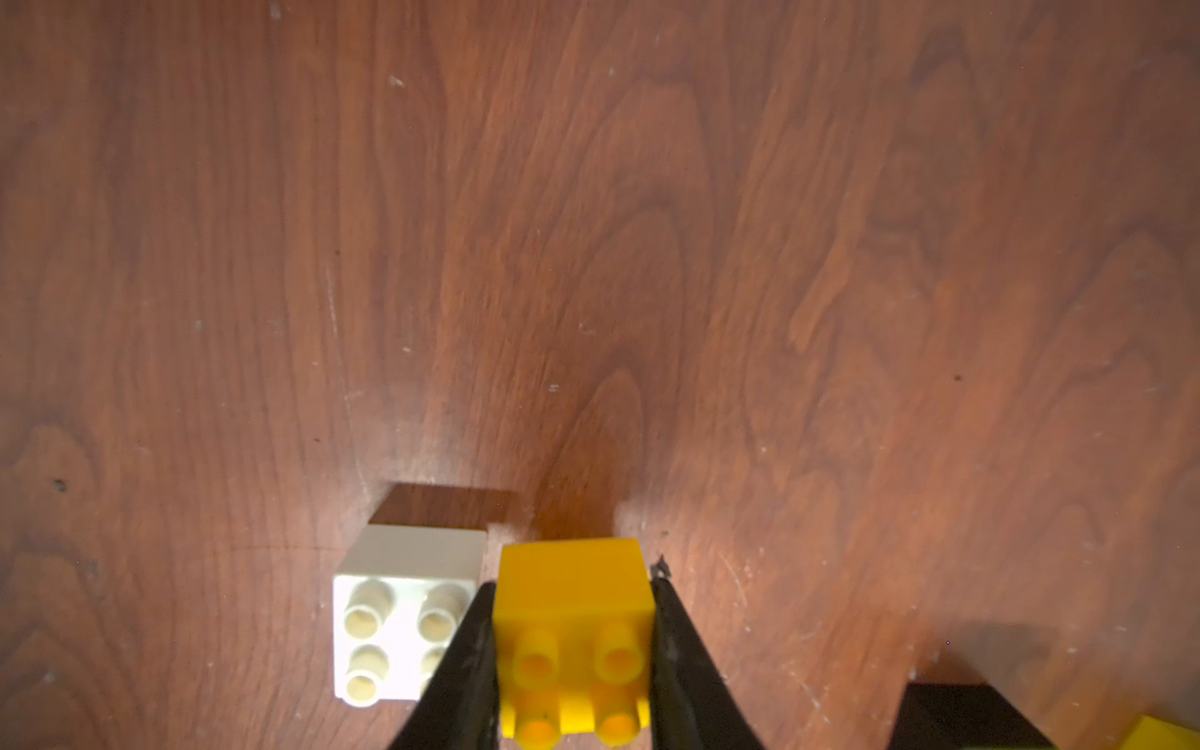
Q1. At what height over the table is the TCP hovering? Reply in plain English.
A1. I'd estimate 22 millimeters.

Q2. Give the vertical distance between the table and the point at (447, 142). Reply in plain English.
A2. It's 0 millimeters up.

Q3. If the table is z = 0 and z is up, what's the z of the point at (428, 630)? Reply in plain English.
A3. Its height is 20 millimeters.

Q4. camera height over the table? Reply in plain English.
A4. The camera is at 102 millimeters.

